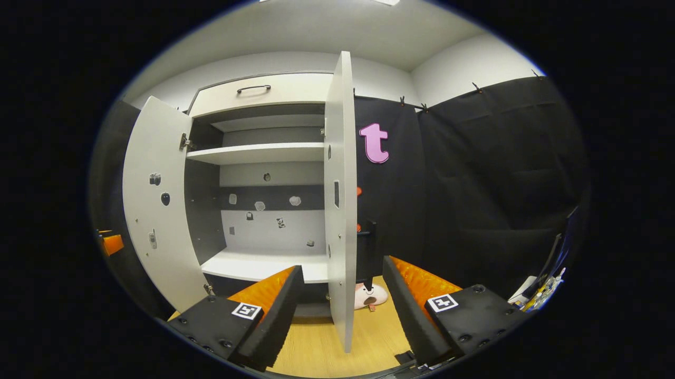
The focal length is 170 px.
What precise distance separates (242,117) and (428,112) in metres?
0.535

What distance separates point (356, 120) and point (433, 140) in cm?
24.4

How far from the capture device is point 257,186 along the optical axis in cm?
30.2

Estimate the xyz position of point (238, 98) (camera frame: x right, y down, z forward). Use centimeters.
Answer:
(-14.1, -15.1, 16.9)

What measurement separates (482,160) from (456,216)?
17.9 cm

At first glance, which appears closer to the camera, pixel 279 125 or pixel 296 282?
pixel 296 282

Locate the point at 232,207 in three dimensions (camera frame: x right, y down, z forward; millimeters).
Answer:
(-213, 31, 291)

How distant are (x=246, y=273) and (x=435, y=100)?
0.983m

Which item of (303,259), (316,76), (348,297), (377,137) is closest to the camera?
(348,297)

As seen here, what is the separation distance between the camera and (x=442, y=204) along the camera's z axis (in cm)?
40.8

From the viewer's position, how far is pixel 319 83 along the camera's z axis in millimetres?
193

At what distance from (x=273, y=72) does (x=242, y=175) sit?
223 mm

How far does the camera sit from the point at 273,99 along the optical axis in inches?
7.13

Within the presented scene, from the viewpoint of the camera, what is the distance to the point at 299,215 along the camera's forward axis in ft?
1.055

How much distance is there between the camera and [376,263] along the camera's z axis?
16.90 inches

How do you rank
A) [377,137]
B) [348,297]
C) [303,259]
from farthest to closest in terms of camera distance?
[377,137] > [303,259] > [348,297]

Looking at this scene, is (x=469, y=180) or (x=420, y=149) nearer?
(x=469, y=180)

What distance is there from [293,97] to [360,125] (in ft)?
0.860

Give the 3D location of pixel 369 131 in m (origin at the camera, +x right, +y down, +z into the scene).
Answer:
(0.083, -0.188, 0.416)

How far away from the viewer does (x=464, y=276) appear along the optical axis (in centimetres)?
30.6

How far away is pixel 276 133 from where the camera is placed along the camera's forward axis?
11.27 inches

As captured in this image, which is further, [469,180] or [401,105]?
[401,105]

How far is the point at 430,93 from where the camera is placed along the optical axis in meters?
0.627
